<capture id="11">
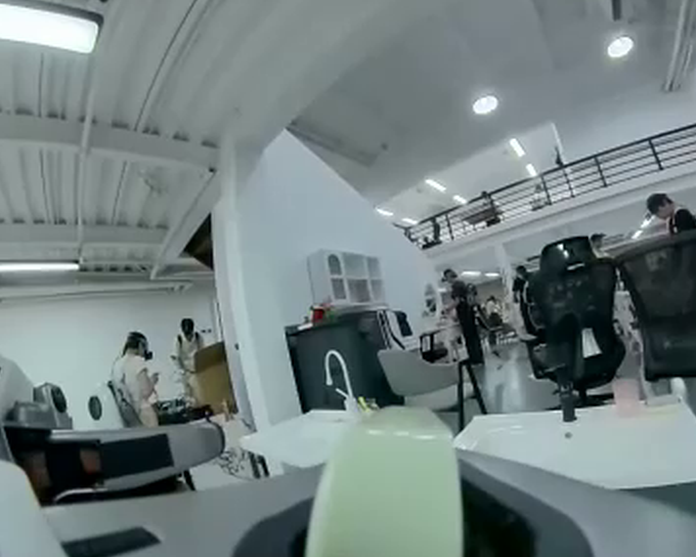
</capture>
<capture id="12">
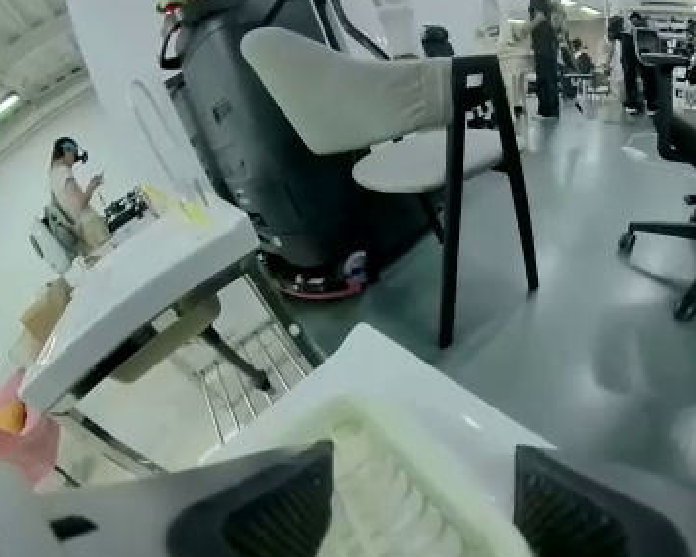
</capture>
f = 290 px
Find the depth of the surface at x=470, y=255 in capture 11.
The camera is 659 centimeters from the surface at x=470, y=255 in capture 11.
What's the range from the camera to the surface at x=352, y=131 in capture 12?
51 centimeters, roughly.
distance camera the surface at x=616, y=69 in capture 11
Somewhere near 368 centimeters.
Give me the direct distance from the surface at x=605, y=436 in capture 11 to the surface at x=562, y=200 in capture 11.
I get 618 centimeters.
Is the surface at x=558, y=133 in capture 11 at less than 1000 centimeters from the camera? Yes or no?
Yes
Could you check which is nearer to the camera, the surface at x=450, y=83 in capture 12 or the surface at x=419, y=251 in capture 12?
The closer one is the surface at x=450, y=83 in capture 12.
